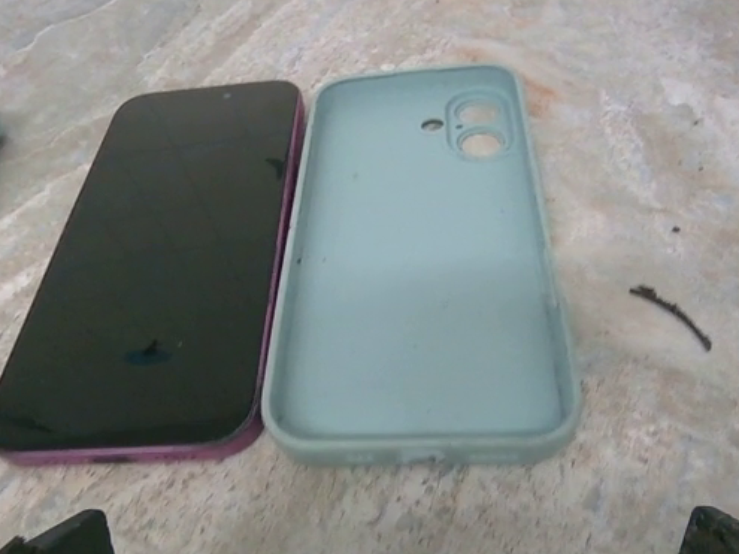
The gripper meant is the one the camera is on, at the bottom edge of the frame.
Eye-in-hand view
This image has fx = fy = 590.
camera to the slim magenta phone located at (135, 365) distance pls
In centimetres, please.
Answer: 14.9 cm.
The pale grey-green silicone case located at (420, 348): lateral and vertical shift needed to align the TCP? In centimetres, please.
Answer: 0.6 cm right, 0.0 cm up.
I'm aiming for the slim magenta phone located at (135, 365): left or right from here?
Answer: Left.
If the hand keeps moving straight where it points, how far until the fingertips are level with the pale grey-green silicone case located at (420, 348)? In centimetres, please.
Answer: 6.7 cm.
